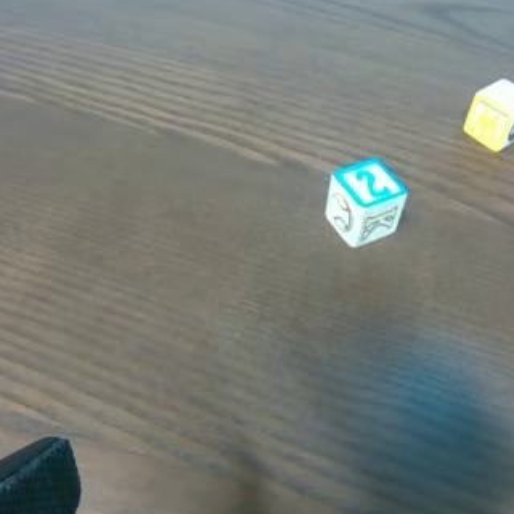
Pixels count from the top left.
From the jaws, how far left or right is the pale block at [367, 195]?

27 millimetres to the right.

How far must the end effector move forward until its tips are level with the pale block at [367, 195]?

180 millimetres.

